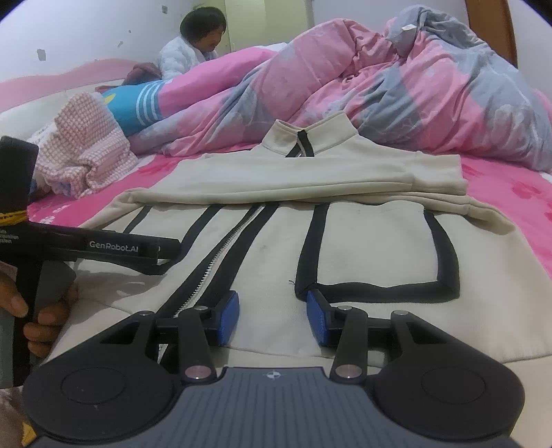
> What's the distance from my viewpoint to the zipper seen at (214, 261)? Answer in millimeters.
The zipper seen at (214, 261) sits 183 millimeters from the camera.
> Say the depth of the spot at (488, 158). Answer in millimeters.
The camera is separated from the spot at (488, 158) by 401 millimeters.
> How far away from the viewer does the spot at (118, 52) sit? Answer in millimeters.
From the viewpoint of this photo, the spot at (118, 52) is 1106 millimeters away.
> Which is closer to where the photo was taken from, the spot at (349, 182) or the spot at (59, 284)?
Of the spot at (349, 182) and the spot at (59, 284), the camera is closer to the spot at (59, 284).
